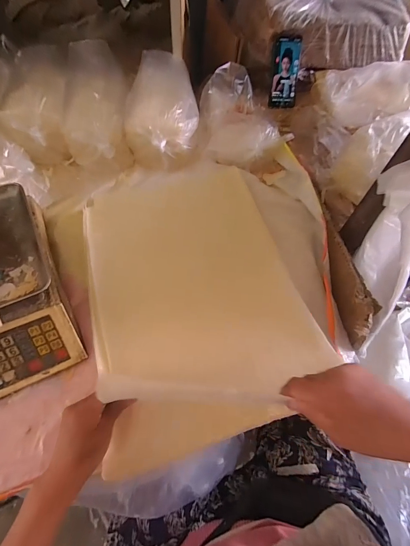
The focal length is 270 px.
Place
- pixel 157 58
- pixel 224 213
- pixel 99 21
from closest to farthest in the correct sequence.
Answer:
1. pixel 224 213
2. pixel 157 58
3. pixel 99 21

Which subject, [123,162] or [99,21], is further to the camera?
[99,21]

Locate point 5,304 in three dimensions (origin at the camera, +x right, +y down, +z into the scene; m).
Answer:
(-0.272, 0.042, 0.367)

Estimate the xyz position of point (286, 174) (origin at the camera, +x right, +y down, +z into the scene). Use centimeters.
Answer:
(18.9, -22.9, 62.6)

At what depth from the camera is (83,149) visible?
1.956 ft

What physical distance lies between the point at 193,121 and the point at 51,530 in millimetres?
704

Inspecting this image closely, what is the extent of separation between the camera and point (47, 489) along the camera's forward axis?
27.3cm

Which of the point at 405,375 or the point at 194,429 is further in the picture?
the point at 405,375

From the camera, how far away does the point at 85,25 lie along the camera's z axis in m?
0.951

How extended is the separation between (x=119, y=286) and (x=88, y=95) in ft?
1.421

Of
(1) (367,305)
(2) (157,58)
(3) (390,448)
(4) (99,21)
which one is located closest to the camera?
(3) (390,448)

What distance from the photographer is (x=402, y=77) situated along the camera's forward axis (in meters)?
0.676

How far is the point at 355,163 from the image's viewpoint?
50.3cm

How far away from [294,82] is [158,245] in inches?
24.69

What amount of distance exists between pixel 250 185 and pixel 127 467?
561 mm

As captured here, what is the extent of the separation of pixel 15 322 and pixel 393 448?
46.1 centimetres

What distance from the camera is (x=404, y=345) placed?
0.741 metres

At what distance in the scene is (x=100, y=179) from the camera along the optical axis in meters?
0.628

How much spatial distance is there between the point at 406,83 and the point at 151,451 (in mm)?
963

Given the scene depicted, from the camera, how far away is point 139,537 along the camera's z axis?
0.389m

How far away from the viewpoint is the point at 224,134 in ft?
2.063

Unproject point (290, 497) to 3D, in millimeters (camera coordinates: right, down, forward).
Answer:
(135, 353, 423)

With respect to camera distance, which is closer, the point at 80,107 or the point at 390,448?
the point at 390,448
